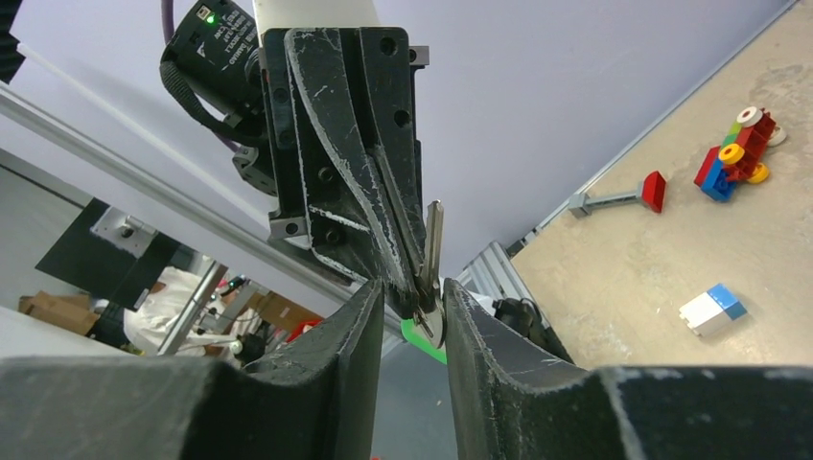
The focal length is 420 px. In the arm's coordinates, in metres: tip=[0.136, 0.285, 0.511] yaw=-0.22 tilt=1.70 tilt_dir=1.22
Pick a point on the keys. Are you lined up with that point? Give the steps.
Keys: pixel (433, 239)
Where the gripper would land if it went straight down: (408, 309)
Gap right in the picture ~ 0.020 m
Gap up in the picture ~ 0.015 m
Picture right, in the arm's axes = (cos(yaw), sin(yaw)) = (cos(-0.22), sin(-0.22)) = (0.976, -0.218)
Picture up, in the arm's axes = (-sin(yaw), cos(yaw)) = (0.218, 0.976)
Move = gap right * picture right + gap up * picture up = 0.020 * (0.976, -0.218) + 0.015 * (0.218, 0.976) = (0.023, 0.010) m
New position = tip + move = (0.136, 0.285) + (0.023, 0.010) = (0.159, 0.295) m
Length of the move = sqrt(0.023**2 + 0.010**2) = 0.025 m
Lined up (within 0.02 m)? 0.025 >= 0.02, so no
